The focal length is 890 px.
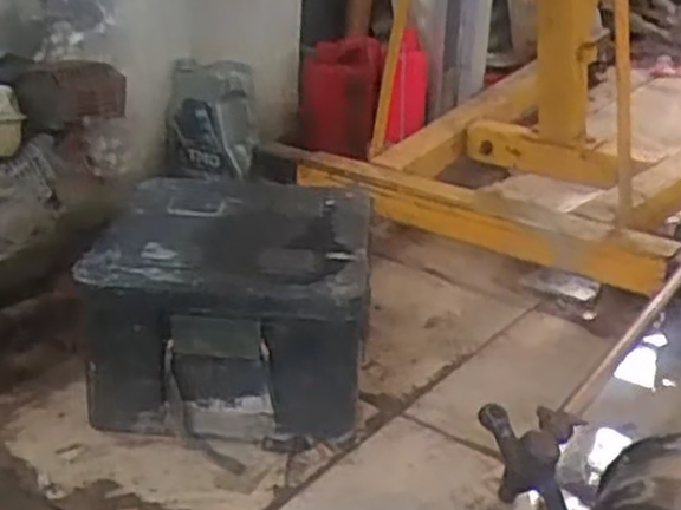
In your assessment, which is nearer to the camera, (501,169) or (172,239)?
(172,239)

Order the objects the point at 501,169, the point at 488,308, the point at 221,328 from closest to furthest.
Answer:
1. the point at 221,328
2. the point at 488,308
3. the point at 501,169

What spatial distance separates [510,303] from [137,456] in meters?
0.747

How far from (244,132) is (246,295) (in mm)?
674

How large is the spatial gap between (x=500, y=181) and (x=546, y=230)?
597mm

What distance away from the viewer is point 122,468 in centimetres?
111.0

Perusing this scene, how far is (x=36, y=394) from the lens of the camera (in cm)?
120.8

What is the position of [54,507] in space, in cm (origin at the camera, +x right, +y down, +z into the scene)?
(-32.4, 28.7, 99.8)

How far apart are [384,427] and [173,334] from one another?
316 mm

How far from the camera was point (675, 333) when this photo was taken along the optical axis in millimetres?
1352

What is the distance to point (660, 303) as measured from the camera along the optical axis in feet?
3.863

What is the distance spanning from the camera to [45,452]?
1111 mm

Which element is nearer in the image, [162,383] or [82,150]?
[162,383]

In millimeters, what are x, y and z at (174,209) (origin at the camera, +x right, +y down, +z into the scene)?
(-239, -65, 1268)

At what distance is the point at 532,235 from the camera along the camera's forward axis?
1418 mm

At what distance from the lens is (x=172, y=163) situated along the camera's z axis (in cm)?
173.7

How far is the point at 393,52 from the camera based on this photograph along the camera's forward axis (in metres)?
1.816

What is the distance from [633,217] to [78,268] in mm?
944

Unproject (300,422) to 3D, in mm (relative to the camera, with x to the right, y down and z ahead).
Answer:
(-52, 219, 1166)

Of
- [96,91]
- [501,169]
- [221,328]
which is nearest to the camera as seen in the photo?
[221,328]

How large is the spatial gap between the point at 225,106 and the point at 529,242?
61.9 cm

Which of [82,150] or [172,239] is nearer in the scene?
[172,239]

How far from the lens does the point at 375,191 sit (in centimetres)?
156.8
